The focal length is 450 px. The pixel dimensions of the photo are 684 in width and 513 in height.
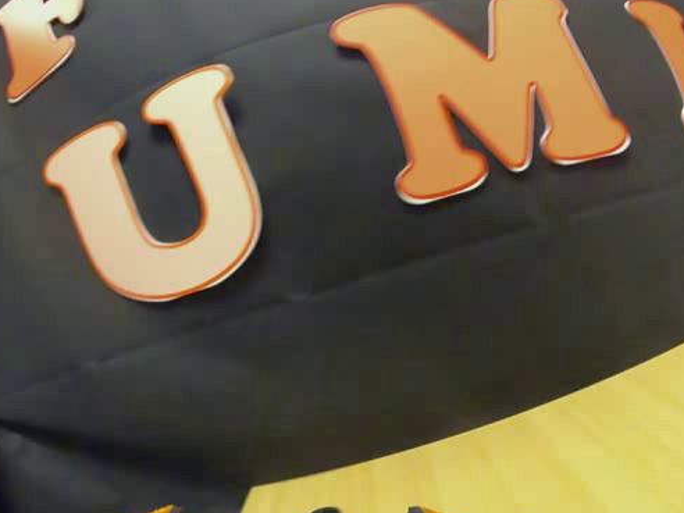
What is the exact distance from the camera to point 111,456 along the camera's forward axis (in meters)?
0.444

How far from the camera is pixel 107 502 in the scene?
43.5 centimetres

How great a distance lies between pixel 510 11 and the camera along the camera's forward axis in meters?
0.376

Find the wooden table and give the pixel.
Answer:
(626,440)

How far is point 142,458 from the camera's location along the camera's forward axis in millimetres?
449
